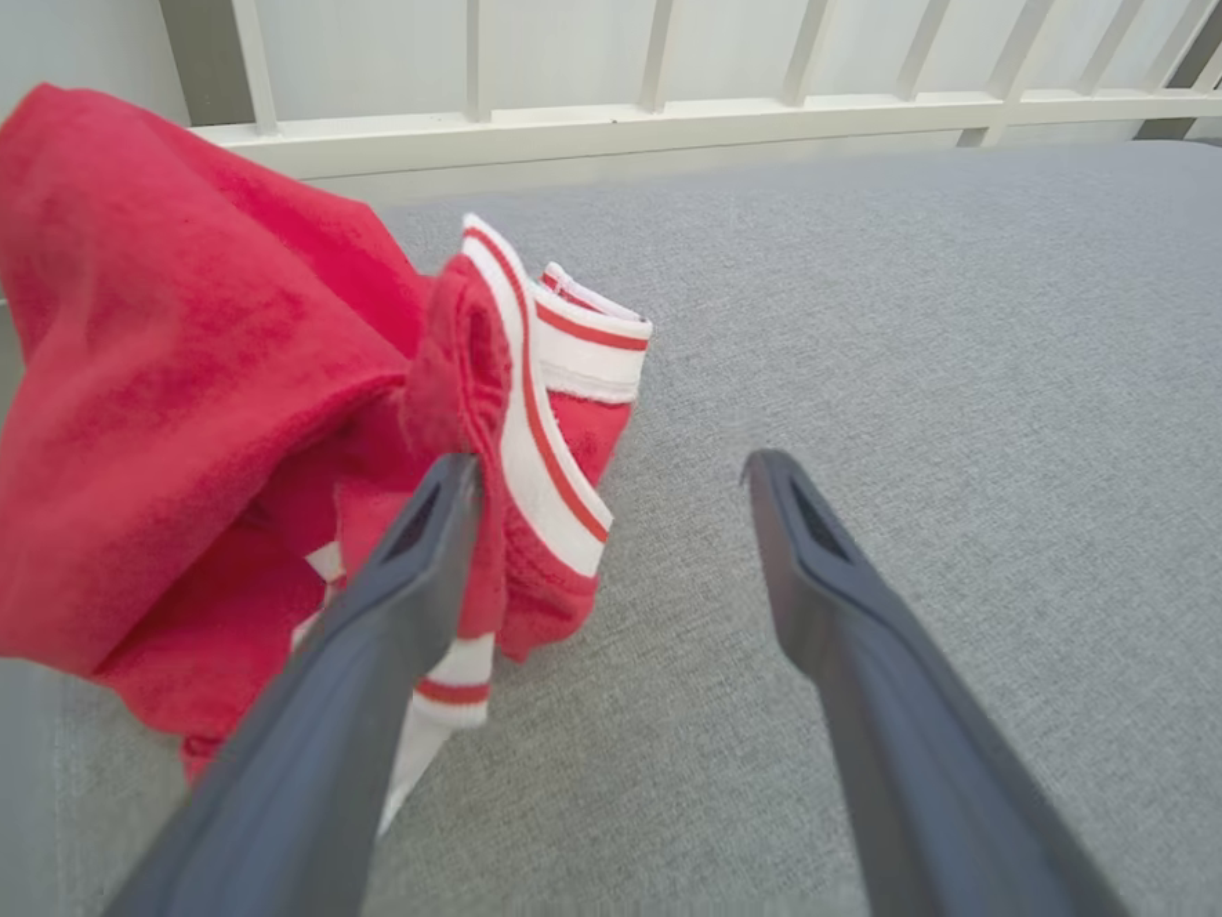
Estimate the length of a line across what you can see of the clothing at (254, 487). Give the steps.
Actual span: about 13.8 cm
Endpoints: (173, 735), (349, 198)
Span in pixels = sqrt((349 - 173)^2 + (735 - 198)^2) = 565 px
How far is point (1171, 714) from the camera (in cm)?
17.6
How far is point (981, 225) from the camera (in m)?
0.362
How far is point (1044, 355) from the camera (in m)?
0.283
